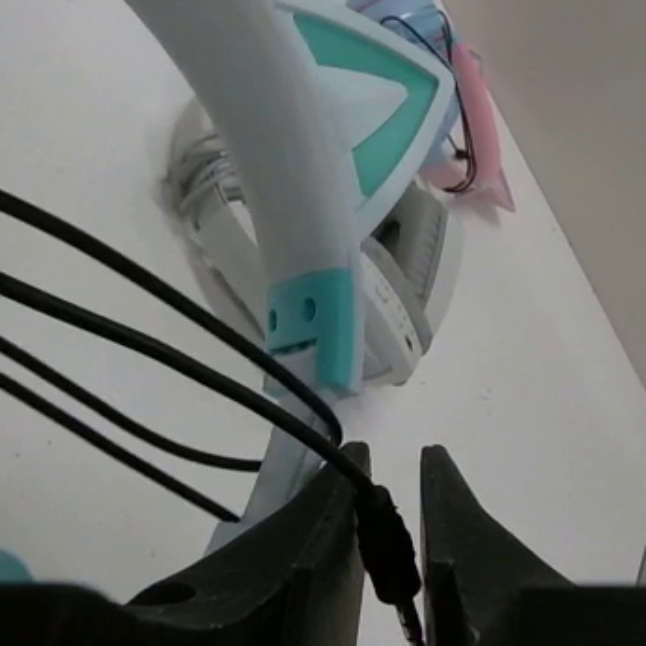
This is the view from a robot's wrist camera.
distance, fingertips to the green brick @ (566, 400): not found
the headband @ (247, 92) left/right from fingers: left 1 inch
